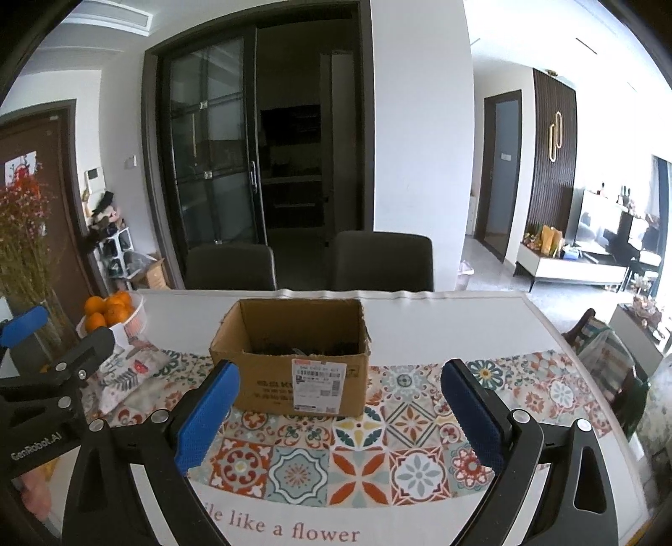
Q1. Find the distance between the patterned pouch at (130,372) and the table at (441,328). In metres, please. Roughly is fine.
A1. approx. 0.75 metres

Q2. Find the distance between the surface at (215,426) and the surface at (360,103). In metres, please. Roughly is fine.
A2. approx. 1.71 metres

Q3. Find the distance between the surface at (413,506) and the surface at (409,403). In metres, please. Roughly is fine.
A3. approx. 0.20 metres

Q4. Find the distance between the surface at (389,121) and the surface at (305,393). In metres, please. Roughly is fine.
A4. approx. 1.40 metres

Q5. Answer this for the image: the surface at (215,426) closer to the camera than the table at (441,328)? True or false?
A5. true

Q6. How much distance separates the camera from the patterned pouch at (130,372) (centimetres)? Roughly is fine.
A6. approx. 41 centimetres

